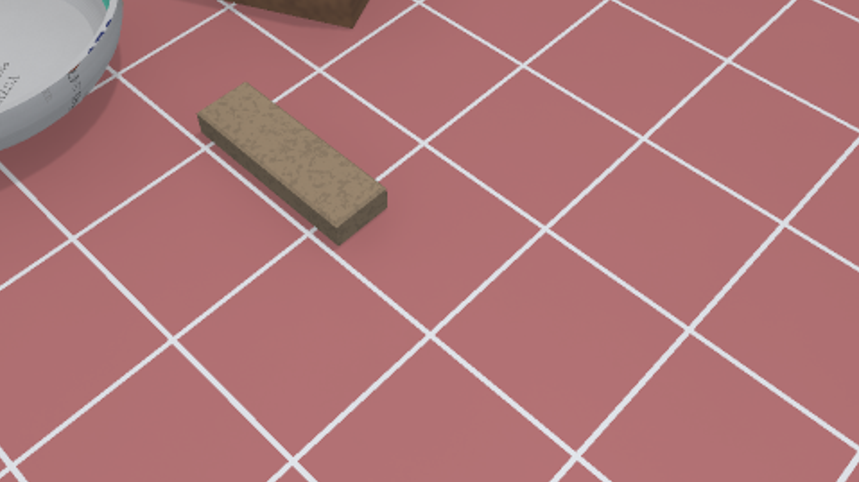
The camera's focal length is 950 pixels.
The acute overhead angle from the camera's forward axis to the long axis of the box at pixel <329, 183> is 46°.
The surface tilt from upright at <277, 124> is 90°.
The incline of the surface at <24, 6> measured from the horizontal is 0°.
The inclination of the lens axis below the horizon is 54°.
